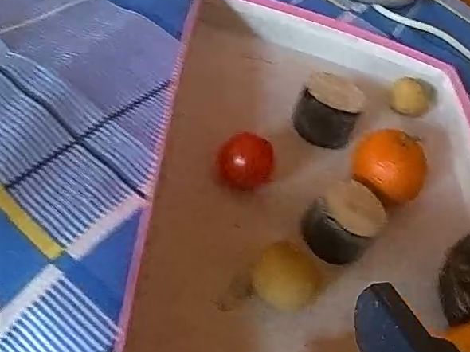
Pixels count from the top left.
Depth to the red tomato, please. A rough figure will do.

Around 0.21m.

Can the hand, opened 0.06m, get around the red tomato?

Yes

